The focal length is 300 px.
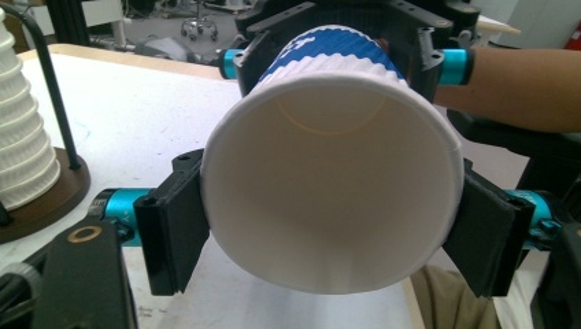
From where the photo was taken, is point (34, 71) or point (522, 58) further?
point (34, 71)

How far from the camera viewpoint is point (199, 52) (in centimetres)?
260.2

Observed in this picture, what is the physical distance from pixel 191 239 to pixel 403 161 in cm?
6.4

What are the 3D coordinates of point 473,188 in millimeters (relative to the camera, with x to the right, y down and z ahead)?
(49, 6, 79)

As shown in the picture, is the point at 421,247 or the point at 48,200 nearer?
the point at 421,247

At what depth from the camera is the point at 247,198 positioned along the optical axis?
0.09 meters

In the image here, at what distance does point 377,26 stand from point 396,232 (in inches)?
5.00

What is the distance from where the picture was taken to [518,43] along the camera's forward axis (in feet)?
12.34

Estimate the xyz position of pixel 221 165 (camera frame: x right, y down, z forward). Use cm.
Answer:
(-2.0, 0.0, 8.5)

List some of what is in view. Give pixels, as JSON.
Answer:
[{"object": "cup", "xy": [329, 185]}]

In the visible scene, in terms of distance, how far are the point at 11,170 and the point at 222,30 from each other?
138.57 inches

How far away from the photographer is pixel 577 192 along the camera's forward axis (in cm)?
37.4

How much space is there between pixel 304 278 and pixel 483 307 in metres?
0.30

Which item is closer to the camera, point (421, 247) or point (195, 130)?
point (421, 247)

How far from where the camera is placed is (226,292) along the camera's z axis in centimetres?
18.9

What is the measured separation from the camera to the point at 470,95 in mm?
318

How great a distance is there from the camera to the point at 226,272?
20.1 centimetres

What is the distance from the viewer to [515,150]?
1.161ft
